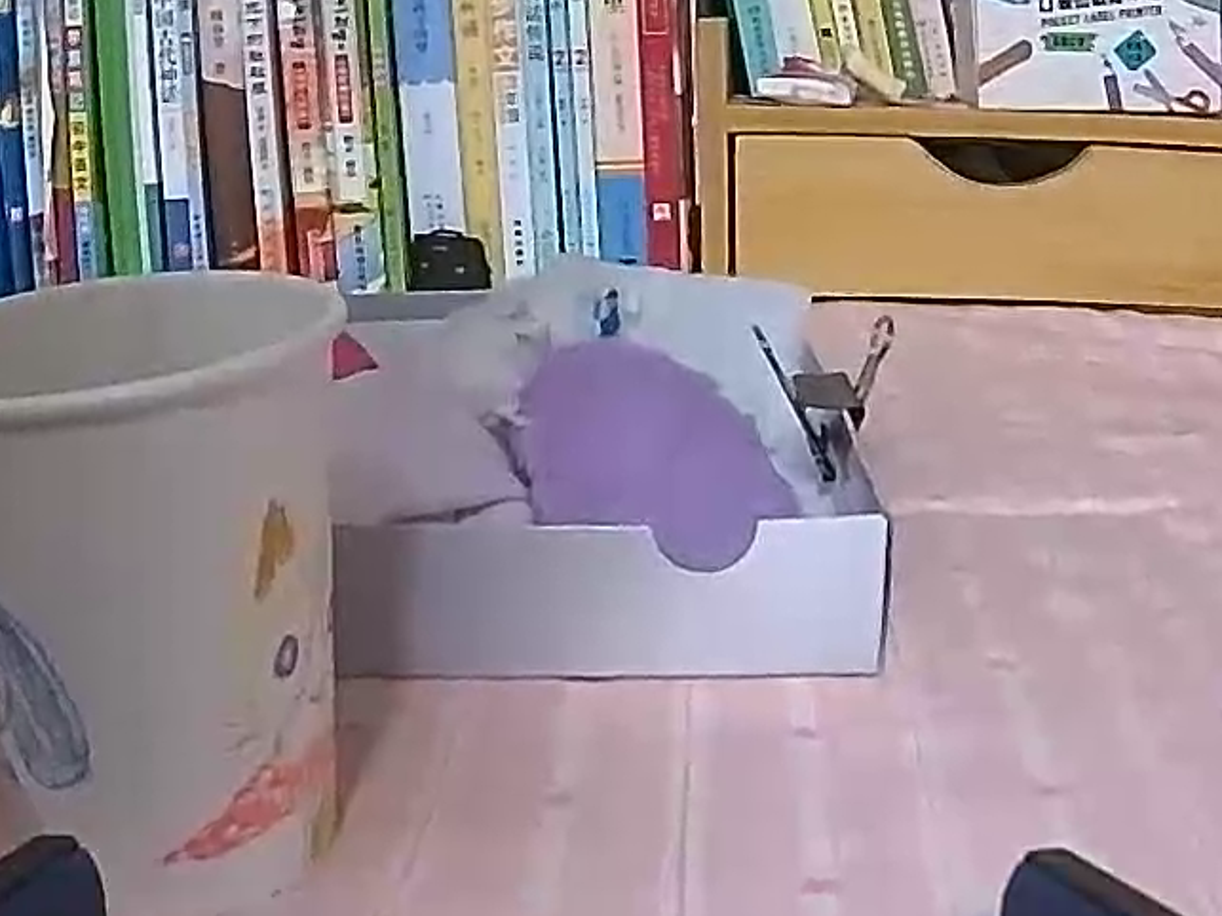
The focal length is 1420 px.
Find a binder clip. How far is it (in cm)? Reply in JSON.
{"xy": [829, 403], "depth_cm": 34.8}
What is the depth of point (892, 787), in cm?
24.6
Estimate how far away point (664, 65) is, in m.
0.599
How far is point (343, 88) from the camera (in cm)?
64.4
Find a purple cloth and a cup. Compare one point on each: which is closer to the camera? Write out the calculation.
Purple cloth: at (630, 438), depth ≈ 30.2 cm
Cup: at (111, 455), depth ≈ 17.7 cm
Compare the depths: 17.7 < 30.2
Closer: cup
